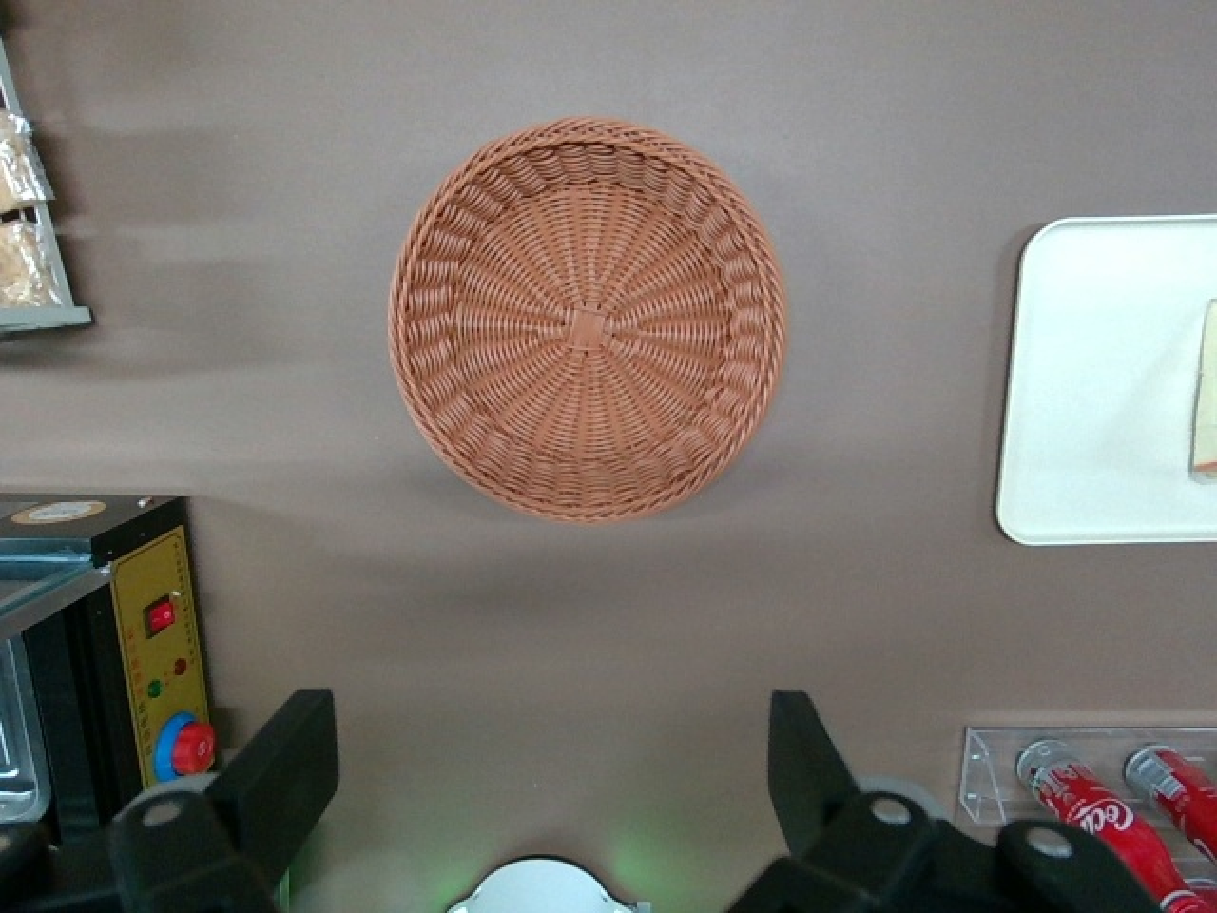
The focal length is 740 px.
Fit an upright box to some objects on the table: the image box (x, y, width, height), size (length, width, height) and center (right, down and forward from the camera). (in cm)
round wicker basket: [390, 118, 395, 405], [28.3, 28.2, 5.9], [-1.6, -9.7, 57.0] cm

